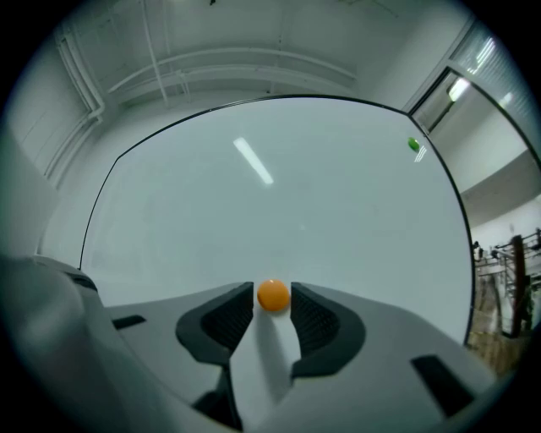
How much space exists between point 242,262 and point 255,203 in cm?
7.1

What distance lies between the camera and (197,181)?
0.598ft

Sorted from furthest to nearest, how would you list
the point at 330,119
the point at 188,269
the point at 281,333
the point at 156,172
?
1. the point at 156,172
2. the point at 330,119
3. the point at 188,269
4. the point at 281,333

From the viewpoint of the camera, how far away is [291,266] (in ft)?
0.407

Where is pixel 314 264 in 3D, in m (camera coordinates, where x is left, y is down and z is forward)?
(-0.043, 0.049, 0.122)

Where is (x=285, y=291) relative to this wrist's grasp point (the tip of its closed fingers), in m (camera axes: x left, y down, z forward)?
(-0.021, 0.022, 0.010)

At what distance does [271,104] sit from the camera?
0.235m

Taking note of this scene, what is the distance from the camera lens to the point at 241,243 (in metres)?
0.140

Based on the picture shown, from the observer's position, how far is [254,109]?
0.773 ft

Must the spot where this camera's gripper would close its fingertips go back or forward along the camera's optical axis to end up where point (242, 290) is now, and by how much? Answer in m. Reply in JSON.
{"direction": "back", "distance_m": 0.019}

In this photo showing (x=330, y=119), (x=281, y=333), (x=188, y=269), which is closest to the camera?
(x=281, y=333)

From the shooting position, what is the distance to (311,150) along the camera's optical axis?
171 millimetres

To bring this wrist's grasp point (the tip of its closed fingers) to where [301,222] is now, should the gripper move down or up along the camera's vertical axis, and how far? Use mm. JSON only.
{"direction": "up", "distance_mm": 46}

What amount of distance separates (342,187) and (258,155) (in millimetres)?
128

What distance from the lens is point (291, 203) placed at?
5.82 inches

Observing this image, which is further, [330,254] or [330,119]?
[330,119]

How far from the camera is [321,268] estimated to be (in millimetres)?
119

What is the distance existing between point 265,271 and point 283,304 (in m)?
0.038

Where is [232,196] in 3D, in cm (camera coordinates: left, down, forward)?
(5.2, -2.6, 16.2)

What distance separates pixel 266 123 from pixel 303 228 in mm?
208

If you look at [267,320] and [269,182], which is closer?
[267,320]

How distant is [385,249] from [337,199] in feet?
0.264

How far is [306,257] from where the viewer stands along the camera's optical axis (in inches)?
4.93

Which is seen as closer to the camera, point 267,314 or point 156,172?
point 267,314

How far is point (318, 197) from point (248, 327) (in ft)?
0.539

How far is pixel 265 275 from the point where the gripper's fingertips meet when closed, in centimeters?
2.0

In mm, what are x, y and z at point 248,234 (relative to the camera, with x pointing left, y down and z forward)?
(26, 21, 142)
